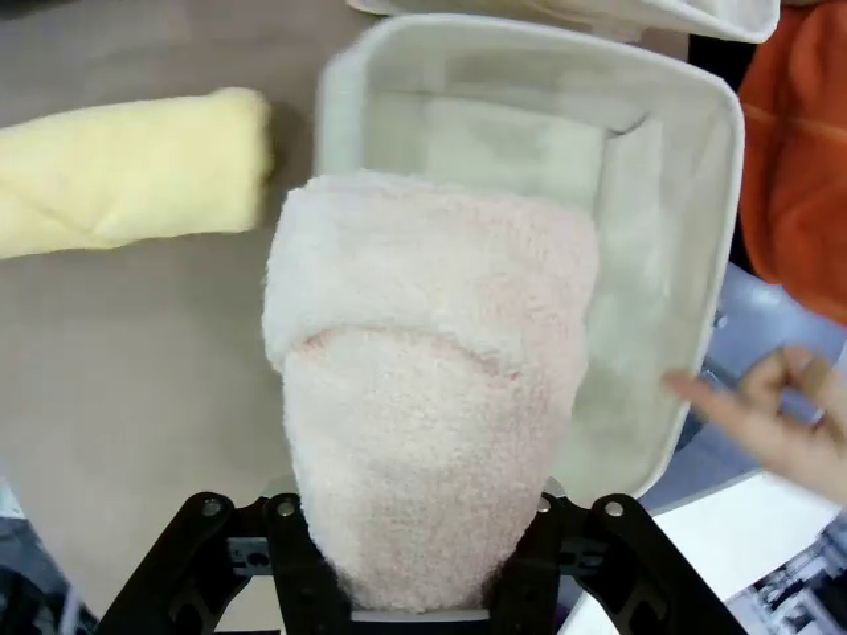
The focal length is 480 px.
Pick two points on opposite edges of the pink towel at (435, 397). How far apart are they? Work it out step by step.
True size ≈ 5.7 cm
Edges: (282, 379), (571, 413)
Size in pixels = √((571 − 282)² + (413 − 379)²) = 291 px
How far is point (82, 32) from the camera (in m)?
0.20
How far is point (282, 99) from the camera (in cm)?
25.7
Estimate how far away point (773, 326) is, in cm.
153.6
